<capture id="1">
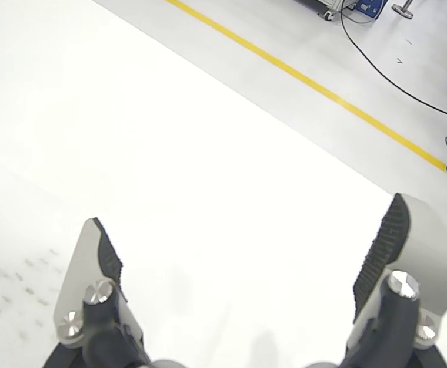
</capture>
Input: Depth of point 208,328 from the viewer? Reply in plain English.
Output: Approximately 22.5 centimetres.
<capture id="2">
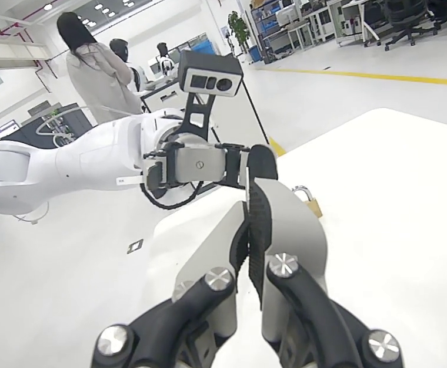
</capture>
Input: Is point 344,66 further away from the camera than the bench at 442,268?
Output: Yes
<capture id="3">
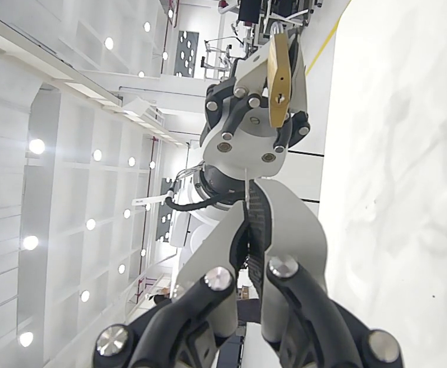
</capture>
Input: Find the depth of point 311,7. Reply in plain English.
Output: Close to 423.9 centimetres.
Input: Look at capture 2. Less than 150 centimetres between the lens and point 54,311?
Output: No
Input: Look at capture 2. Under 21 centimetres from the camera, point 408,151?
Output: No
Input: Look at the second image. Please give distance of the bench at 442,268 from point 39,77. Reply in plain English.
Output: Roughly 753.2 centimetres in a straight line.
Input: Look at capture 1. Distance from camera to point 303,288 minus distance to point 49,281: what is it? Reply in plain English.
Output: Depth difference is 4.4 centimetres.
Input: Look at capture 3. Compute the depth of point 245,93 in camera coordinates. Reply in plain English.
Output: Around 22.9 centimetres.
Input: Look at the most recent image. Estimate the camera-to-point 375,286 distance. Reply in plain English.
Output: I'd estimate 31.0 centimetres.
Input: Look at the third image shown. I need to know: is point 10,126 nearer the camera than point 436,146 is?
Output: No
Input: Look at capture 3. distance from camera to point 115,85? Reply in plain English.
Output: Close to 485.7 centimetres.
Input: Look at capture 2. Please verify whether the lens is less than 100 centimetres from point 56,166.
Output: Yes
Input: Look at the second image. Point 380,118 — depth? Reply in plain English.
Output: It's about 59.1 centimetres away.
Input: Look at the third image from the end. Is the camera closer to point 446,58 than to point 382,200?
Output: No
